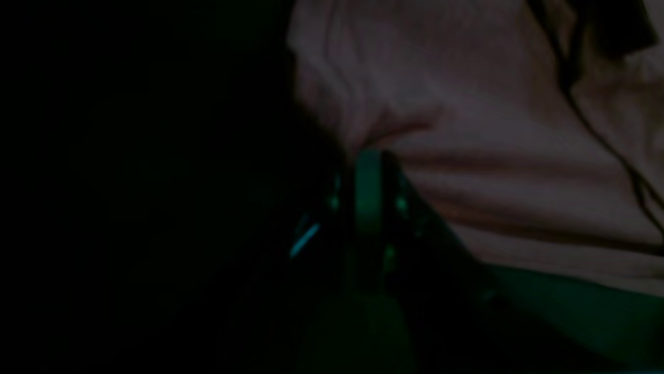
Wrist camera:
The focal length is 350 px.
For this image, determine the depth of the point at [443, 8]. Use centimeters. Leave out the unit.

16.9

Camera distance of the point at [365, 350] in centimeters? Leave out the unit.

17.8

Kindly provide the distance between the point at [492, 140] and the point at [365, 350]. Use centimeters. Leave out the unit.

13.3

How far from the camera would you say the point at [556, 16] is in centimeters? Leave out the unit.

18.9

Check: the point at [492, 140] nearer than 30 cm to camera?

yes

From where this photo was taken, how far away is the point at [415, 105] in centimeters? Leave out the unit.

16.5

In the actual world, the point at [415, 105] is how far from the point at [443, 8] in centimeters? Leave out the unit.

5.2

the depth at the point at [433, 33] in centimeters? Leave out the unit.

17.1

